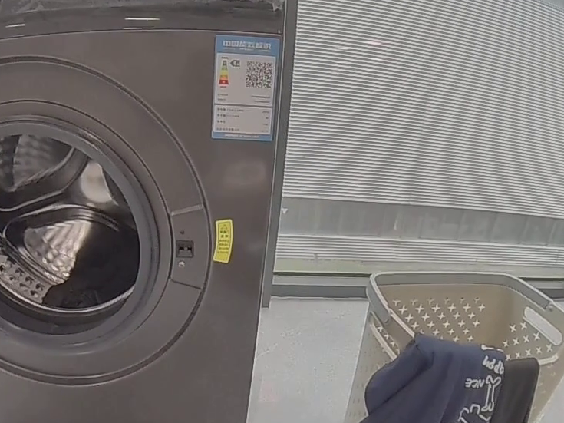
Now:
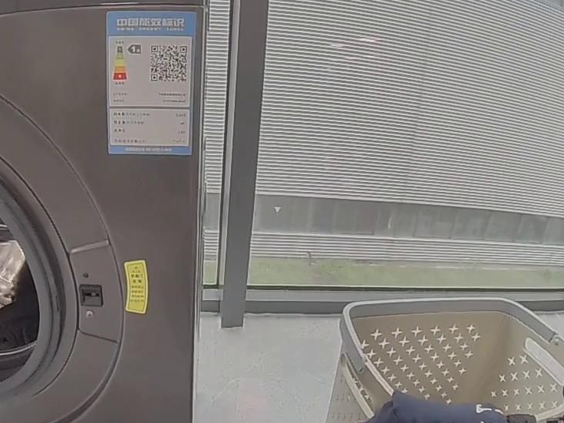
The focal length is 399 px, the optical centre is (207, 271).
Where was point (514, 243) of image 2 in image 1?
[516, 236]
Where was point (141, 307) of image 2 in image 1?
[225, 258]
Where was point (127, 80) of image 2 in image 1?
[228, 85]
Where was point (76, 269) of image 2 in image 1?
[174, 227]
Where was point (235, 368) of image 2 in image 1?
[266, 342]
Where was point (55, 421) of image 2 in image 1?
[137, 363]
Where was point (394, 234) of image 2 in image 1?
[405, 226]
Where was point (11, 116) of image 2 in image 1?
[135, 107]
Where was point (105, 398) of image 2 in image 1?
[185, 339]
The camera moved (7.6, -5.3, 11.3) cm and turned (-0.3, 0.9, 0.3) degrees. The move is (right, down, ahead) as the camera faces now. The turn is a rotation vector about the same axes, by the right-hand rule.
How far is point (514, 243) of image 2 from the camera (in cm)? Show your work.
In image 1: (516, 236)
Lens distortion: too large to triangulate
Depth by eye ≈ 125.2 cm
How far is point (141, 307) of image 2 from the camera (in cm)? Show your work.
In image 1: (225, 258)
Lens distortion: small
Corrected for the turn = (225, 258) rotated by (0.3, -0.9, -0.3) degrees = (219, 256)
Parallax in x = 219 - 141 = 78 px
Pixels from centre = 219 - 207 = 12 px
Depth = (focal length * move right - pixels from centre * move ahead) / parallax = (399 * 7.6 - 12 * 11.3) / 78 = (3032.4 - 135.6) / 78 = 2896.8 / 78 = 37.1 cm
